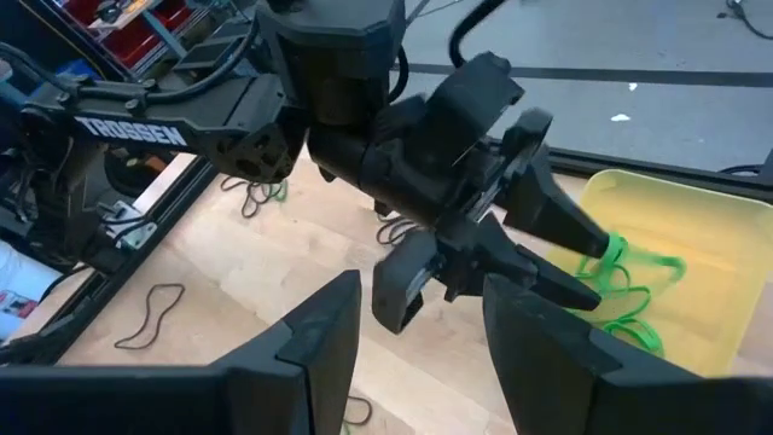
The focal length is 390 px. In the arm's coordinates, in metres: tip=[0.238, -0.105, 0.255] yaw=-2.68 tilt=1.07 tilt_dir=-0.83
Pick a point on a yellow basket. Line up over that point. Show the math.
Yellow basket: pixel (702, 225)
Going straight down, the gripper lands at: (558, 429)
Gap right in the image ≈ 0.150 m
Gap up in the image ≈ 0.137 m
Image right, in the arm's axes = (cos(yaw), sin(yaw)) = (cos(-2.68), sin(-2.68)) = (-0.895, -0.445)
Image up, in the arm's axes = (-sin(yaw), cos(yaw)) = (0.445, -0.895)
Move = gap right × image right + gap up × image up = 0.150 × (-0.895, -0.445) + 0.137 × (0.445, -0.895) = (-0.073, -0.189) m
New position = tip + move = (0.238, -0.105) + (-0.073, -0.189) = (0.165, -0.294) m
Distance to move = √((-0.073)² + (-0.189)²) = 0.203 m
Already lined up (within 0.02 m)? 0.203 ≥ 0.02, so no
